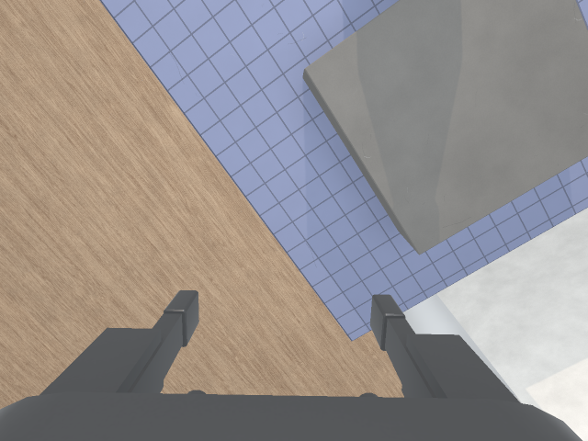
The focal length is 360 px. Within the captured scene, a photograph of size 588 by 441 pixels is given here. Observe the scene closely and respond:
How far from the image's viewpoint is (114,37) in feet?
3.754

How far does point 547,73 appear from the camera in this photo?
258mm

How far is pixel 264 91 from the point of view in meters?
0.325

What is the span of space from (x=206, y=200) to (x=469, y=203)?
1.112 meters

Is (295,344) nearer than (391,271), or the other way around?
(391,271)

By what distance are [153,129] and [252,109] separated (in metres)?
1.021

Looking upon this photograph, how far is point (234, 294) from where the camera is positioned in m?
1.405

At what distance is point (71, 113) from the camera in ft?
3.976

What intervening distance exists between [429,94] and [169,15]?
22.8 cm

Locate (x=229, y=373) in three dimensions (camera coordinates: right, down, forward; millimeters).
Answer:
(-275, 648, 1512)

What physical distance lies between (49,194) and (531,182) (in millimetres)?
1477

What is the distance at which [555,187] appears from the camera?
34.9 cm

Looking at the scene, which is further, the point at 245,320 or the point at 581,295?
the point at 245,320

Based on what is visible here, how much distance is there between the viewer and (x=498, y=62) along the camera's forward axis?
256 mm

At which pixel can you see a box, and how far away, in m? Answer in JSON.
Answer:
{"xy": [457, 106], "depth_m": 0.265}

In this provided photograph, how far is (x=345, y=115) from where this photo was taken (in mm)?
267

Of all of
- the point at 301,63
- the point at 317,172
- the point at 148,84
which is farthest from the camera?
the point at 148,84

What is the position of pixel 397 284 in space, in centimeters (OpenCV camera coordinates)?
(11.0, 6.8, 38.0)
